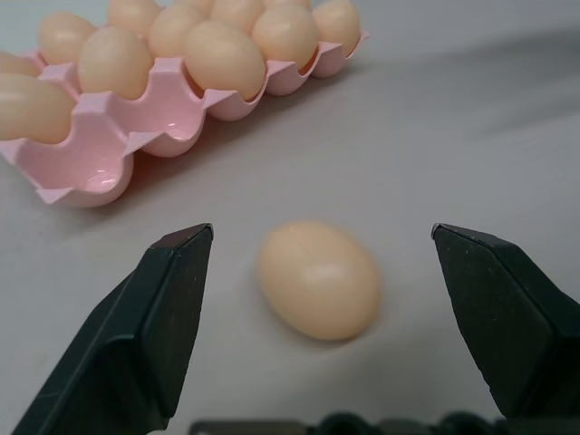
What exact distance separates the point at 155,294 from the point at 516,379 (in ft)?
0.229

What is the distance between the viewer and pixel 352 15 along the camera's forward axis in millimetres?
238

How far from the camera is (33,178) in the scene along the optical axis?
159mm

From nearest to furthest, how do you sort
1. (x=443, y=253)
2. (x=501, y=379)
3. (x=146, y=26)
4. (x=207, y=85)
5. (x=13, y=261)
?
(x=501, y=379)
(x=443, y=253)
(x=13, y=261)
(x=207, y=85)
(x=146, y=26)

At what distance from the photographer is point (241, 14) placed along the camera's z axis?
23.0 centimetres

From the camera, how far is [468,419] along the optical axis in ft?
0.222

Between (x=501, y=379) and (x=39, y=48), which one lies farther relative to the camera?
(x=39, y=48)

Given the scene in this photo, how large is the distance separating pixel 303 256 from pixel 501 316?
61mm

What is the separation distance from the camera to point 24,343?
0.424 feet

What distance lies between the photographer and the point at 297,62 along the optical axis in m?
0.210

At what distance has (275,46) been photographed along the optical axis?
20.3 cm

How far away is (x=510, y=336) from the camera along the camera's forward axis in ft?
0.225

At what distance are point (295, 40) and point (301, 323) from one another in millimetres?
166

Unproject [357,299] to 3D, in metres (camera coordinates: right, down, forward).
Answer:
(0.022, 0.026, 0.114)

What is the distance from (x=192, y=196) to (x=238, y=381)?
96 millimetres

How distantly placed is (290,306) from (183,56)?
0.159m

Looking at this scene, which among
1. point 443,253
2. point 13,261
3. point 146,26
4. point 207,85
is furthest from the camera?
point 146,26

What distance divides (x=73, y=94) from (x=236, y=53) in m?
0.093

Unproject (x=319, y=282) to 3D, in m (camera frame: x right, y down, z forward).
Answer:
(0.009, 0.020, 0.113)

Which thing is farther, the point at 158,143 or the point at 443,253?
the point at 158,143

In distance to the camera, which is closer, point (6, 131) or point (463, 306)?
point (463, 306)

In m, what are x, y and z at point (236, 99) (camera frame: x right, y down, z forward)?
(-0.028, -0.064, 0.189)

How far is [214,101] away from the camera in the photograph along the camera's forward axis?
180 millimetres
